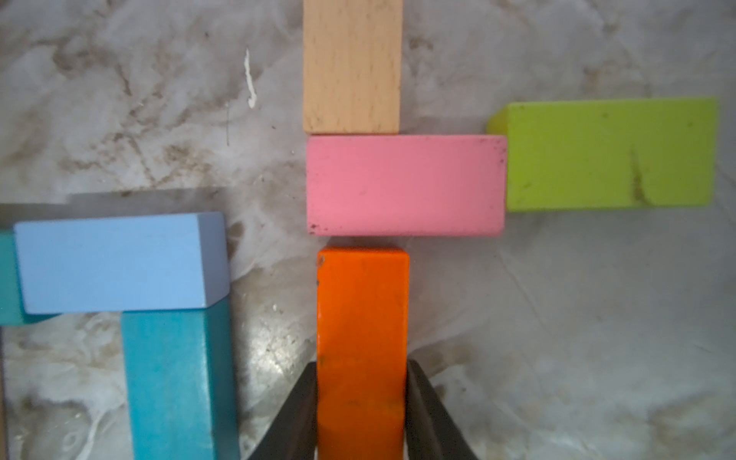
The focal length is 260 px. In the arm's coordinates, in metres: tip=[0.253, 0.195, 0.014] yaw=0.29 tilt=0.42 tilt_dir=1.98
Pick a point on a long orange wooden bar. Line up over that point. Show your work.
Long orange wooden bar: pixel (363, 311)
Where the gripper would land: (364, 376)
Gap right in the image ≈ 0.000 m
Gap up in the image ≈ 0.027 m
Image right, in the arm's axes = (cos(yaw), sin(yaw)) = (cos(0.29), sin(0.29)) = (0.958, 0.286)
Image up, in the arm's axes = (-sin(yaw), cos(yaw)) = (-0.286, 0.958)
Move = gap right × image right + gap up × image up = 0.000 × (0.958, 0.286) + 0.027 × (-0.286, 0.958) = (-0.008, 0.026) m
Target = tip + move = (0.253, 0.195) + (-0.008, 0.026) = (0.245, 0.221) m
Distance to move = √((-0.008)² + 0.026²) = 0.027 m
Lined up to begin with (within 0.02 m)? 0.027 ≥ 0.02, so no
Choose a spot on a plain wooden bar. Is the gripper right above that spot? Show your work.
Plain wooden bar: pixel (353, 68)
Where the gripper would land: (364, 376)
Gap right in the image ≈ -0.004 m
Gap up in the image ≈ 0.096 m
Image right, in the arm's axes = (cos(yaw), sin(yaw)) = (cos(0.29), sin(0.29)) = (0.958, 0.286)
Image up, in the arm's axes = (-sin(yaw), cos(yaw)) = (-0.286, 0.958)
Move = gap right × image right + gap up × image up = -0.004 × (0.958, 0.286) + 0.096 × (-0.286, 0.958) = (-0.031, 0.091) m
Target = tip + move = (0.253, 0.195) + (-0.031, 0.091) = (0.222, 0.286) m
Distance to move = √((-0.031)² + 0.091²) = 0.096 m
Lined up (within 0.02 m)? 0.096 ≥ 0.02, so no
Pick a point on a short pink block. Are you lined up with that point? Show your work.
Short pink block: pixel (407, 184)
Where the gripper would land: (364, 376)
Gap right in the image ≈ 0.013 m
Gap up in the image ≈ 0.064 m
Image right, in the arm's axes = (cos(yaw), sin(yaw)) = (cos(0.29), sin(0.29)) = (0.958, 0.286)
Image up, in the arm's axes = (-sin(yaw), cos(yaw)) = (-0.286, 0.958)
Move = gap right × image right + gap up × image up = 0.013 × (0.958, 0.286) + 0.064 × (-0.286, 0.958) = (-0.006, 0.065) m
Target = tip + move = (0.253, 0.195) + (-0.006, 0.065) = (0.247, 0.260) m
Distance to move = √((-0.006)² + 0.065²) = 0.065 m
Lined up (within 0.02 m)? 0.065 ≥ 0.02, so no
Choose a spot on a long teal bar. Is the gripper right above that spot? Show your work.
Long teal bar: pixel (179, 382)
Where the gripper would land: (364, 376)
Gap right in the image ≈ -0.061 m
Gap up in the image ≈ 0.003 m
Image right, in the arm's axes = (cos(yaw), sin(yaw)) = (cos(0.29), sin(0.29)) = (0.958, 0.286)
Image up, in the arm's axes = (-sin(yaw), cos(yaw)) = (-0.286, 0.958)
Move = gap right × image right + gap up × image up = -0.061 × (0.958, 0.286) + 0.003 × (-0.286, 0.958) = (-0.059, -0.015) m
Target = tip + move = (0.253, 0.195) + (-0.059, -0.015) = (0.194, 0.180) m
Distance to move = √((-0.059)² + (-0.015)²) = 0.061 m
Lined up (within 0.02 m)? 0.061 ≥ 0.02, so no
